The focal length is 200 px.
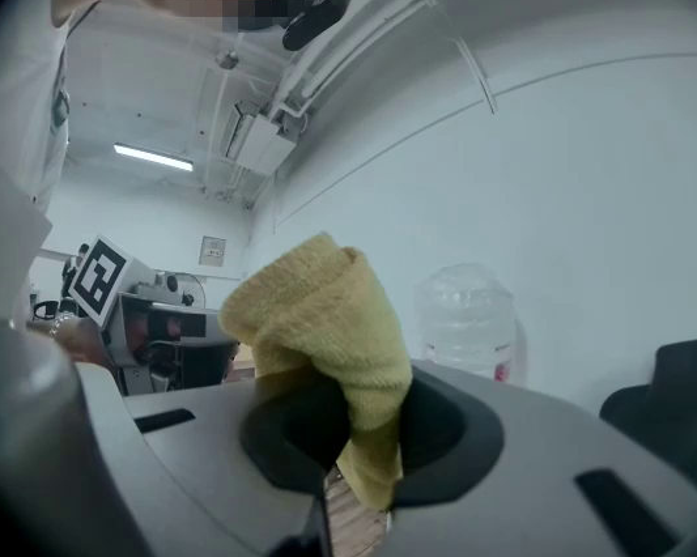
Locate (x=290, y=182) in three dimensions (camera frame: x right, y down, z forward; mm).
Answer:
(-668, -1066, 2096)

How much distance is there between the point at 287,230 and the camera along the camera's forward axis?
79.85 inches

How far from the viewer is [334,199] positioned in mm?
1356

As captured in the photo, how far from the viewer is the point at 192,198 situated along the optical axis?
298.4 cm

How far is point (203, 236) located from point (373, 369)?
13.527 feet

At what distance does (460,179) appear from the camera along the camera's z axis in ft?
2.143

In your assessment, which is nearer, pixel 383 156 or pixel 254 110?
pixel 383 156

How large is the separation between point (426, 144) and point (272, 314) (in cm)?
102.1

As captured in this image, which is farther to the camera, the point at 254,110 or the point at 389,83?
the point at 254,110

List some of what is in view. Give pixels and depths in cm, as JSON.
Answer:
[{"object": "bunched yellow cloth", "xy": [328, 337], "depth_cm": 7.5}]

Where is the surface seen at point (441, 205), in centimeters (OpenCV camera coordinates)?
(37.2, -29.2, 72.2)

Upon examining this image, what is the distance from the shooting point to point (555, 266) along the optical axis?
40.6cm

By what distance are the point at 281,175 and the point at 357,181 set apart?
1728mm

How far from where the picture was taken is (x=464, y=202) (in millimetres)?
642

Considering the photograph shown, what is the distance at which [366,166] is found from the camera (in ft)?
3.619

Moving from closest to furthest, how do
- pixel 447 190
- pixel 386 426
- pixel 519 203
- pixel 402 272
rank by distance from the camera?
pixel 386 426 < pixel 519 203 < pixel 447 190 < pixel 402 272

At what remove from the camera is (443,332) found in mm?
444

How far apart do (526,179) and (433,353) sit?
634 millimetres
